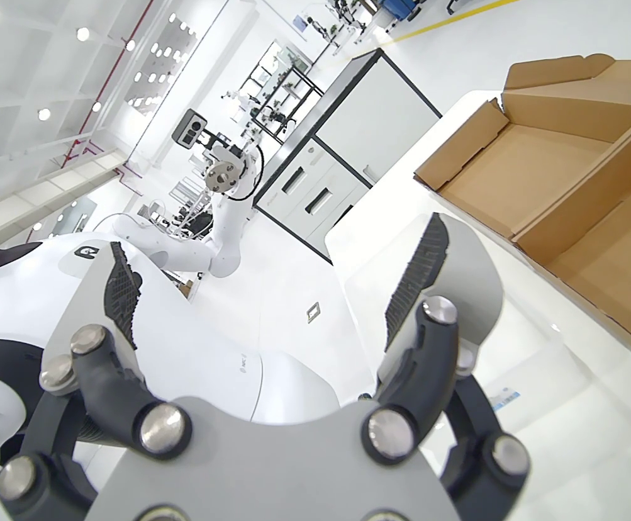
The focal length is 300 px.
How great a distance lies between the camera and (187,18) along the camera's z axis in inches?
191.41

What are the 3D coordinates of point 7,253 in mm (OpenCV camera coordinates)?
(-444, -6, 381)

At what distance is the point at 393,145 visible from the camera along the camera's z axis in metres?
1.129

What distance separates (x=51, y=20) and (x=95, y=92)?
1.805 metres

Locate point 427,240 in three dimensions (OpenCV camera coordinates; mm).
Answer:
(35, -6, 100)

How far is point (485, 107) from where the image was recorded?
620 millimetres

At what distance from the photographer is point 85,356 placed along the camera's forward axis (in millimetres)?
74

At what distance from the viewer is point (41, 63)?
3.451 m

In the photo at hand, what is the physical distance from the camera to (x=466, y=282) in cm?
8.4

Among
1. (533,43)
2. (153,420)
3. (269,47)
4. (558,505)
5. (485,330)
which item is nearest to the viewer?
(153,420)

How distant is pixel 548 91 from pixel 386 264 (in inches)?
17.10

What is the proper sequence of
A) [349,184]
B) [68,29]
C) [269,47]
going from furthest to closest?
[269,47] → [68,29] → [349,184]

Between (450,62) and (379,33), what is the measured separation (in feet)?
7.859

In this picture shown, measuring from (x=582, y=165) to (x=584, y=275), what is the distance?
192 millimetres

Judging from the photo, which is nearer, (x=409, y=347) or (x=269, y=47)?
(x=409, y=347)

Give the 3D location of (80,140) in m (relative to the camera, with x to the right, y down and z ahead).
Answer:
(-4.641, -2.331, 5.210)

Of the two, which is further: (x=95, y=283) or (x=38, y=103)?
(x=38, y=103)

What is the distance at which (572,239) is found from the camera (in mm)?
409

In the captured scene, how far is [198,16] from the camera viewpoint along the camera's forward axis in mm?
4883

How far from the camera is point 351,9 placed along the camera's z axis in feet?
14.107

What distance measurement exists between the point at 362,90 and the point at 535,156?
2.140 ft

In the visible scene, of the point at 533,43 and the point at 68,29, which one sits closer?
the point at 533,43

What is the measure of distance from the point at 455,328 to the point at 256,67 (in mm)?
6391
